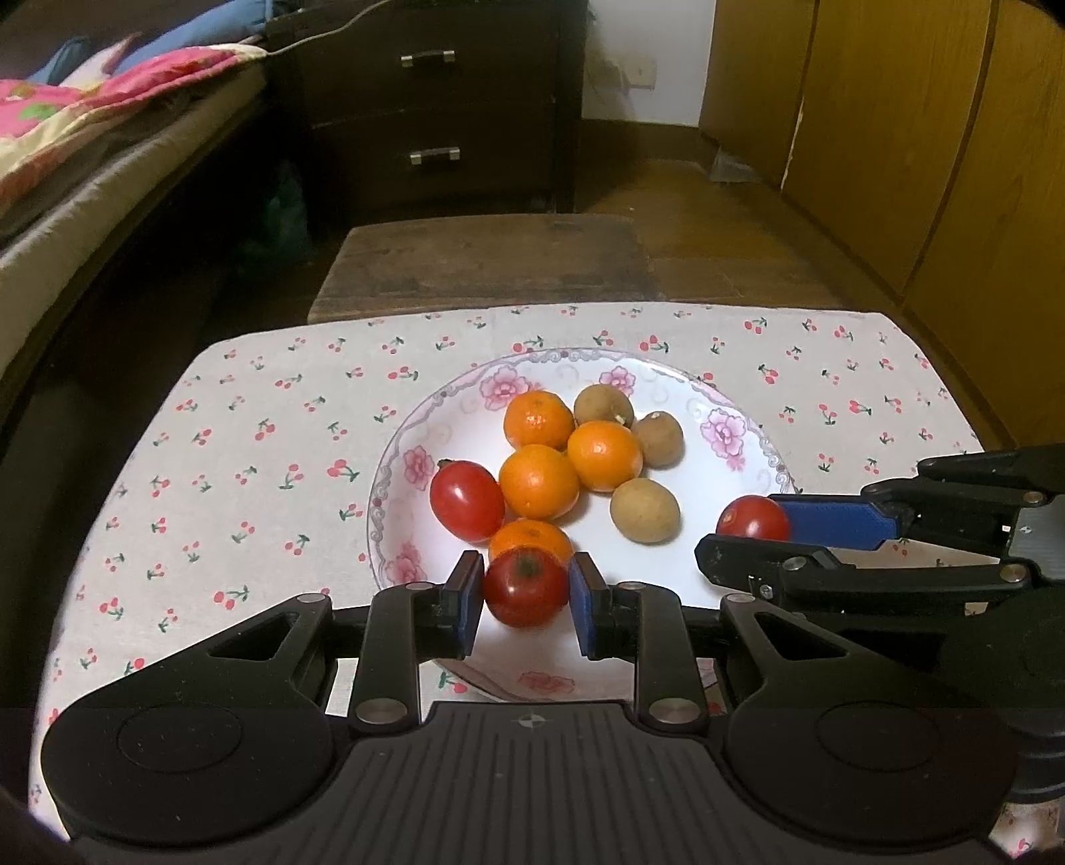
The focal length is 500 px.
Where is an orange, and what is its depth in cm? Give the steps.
Position in the image: (538, 478)
Edge pixels: (521, 448), (556, 517)
Size in the image = sqrt((556 - 521)^2 + (517 - 448)^2) = 77 px
Real size: about 3.3 cm
Depth = focal length * real size / size in the image = 500 * 3.3 / 77 = 21.4 cm
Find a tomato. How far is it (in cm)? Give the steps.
Position in the image: (467, 503)
Edge pixels: (430, 501), (504, 501)
Size in the image = 504 - 430 = 74 px
Real size: about 3.1 cm
Depth = focal length * real size / size in the image = 500 * 3.1 / 74 = 20.9 cm
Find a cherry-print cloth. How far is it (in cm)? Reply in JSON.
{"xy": [234, 509], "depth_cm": 23.4}
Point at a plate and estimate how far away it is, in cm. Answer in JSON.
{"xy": [730, 458], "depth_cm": 23.4}
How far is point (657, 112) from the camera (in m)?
1.11
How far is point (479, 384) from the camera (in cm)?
25.2
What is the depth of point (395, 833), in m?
0.04
